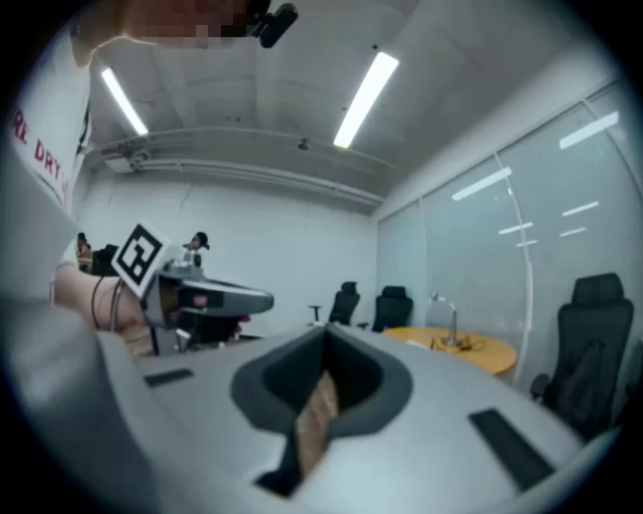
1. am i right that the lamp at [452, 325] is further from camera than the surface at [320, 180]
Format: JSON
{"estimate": false}
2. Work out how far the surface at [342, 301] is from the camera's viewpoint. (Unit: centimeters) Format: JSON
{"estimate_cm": 238.2}
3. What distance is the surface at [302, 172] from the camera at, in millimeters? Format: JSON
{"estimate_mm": 2379}
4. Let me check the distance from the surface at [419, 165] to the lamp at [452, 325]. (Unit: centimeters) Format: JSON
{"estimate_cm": 221.4}
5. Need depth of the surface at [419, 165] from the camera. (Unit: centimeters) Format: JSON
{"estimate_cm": 189.1}
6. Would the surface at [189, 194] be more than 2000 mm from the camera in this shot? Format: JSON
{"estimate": true}
